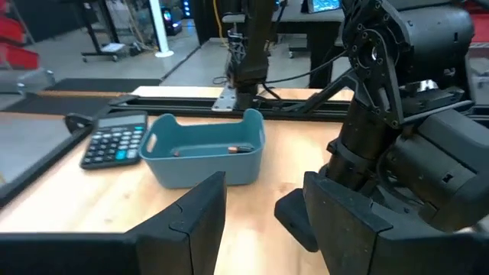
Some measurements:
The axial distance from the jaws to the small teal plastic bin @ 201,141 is 39 centimeters.
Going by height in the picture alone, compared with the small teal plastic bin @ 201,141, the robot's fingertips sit lower.
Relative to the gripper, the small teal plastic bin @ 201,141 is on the left.
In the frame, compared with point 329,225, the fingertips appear higher.
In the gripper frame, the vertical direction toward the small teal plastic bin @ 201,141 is down.
